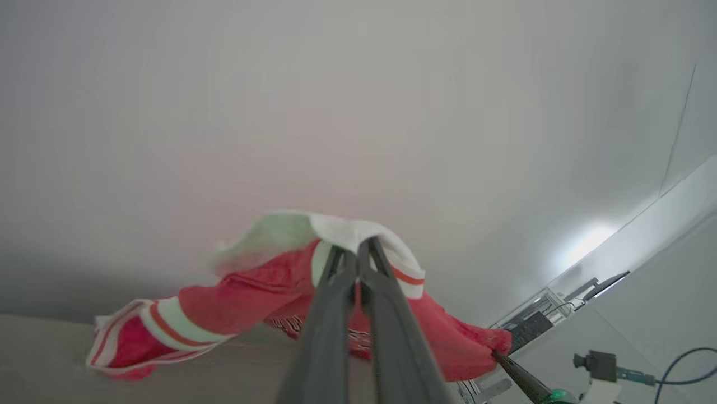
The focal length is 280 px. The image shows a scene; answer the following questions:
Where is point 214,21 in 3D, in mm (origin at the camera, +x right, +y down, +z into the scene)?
(-117, -142, 222)

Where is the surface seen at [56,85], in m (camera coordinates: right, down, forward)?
(-0.233, -0.084, 0.201)

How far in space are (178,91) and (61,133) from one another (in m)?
0.101

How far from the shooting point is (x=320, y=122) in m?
0.309

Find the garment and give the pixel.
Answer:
(252, 292)

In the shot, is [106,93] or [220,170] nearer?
[106,93]

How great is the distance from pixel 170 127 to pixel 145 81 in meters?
0.042

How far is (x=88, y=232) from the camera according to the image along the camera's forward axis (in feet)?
0.890

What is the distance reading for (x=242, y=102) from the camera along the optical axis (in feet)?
0.870

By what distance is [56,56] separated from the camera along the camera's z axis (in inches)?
7.58

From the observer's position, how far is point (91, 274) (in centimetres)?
29.6

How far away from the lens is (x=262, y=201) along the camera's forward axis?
0.334 m

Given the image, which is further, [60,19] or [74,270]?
[74,270]

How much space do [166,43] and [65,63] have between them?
7.4cm

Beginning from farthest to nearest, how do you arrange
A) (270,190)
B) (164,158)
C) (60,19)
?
(270,190) → (164,158) → (60,19)

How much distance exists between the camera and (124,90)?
0.222 metres

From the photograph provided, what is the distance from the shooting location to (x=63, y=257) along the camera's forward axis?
27.4cm

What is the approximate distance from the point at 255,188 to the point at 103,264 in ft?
0.606
